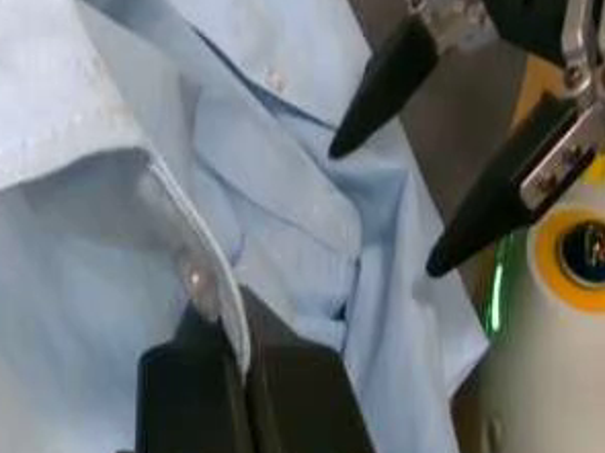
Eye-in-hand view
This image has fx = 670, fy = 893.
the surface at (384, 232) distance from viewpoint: 346 mm.
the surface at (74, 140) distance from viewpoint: 120 mm.
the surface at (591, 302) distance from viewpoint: 647 mm.
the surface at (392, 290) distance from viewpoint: 324 mm.
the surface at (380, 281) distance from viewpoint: 333 mm.
